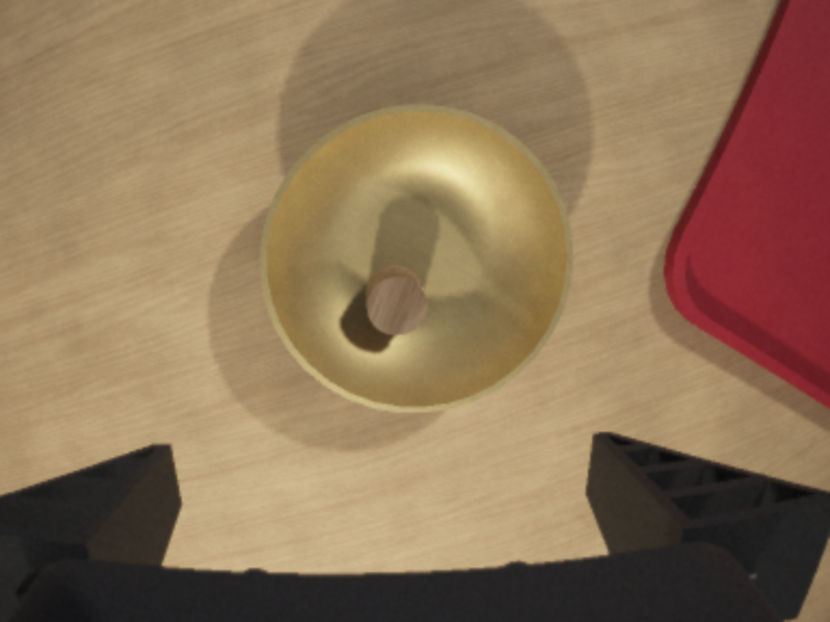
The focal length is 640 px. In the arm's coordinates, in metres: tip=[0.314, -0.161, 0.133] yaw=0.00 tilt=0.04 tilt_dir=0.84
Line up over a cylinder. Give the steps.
Cylinder: at (396, 301)
Where the gripper would land: (367, 280)
Gap right in the picture ≈ 0.013 m
Gap up in the picture ≈ -0.005 m
Picture right, in the arm's axes = (cos(yaw), sin(yaw)) = (cos(0.00), sin(0.00)) = (1.000, 0.000)
Picture up, in the arm's axes = (-sin(yaw), cos(yaw)) = (0.000, 1.000)
Move = gap right · picture right + gap up · picture up = 0.013 · (1.000, 0.000) + (-0.005) · (0.000, 1.000) = (0.013, -0.005) m
New position = tip + move = (0.314, -0.161) + (0.013, -0.005) = (0.327, -0.166) m
Length of the move = √(0.013² + (-0.005)²) = 0.014 m
Already lined up (within 0.02 m)? 0.014 < 0.02, so yes
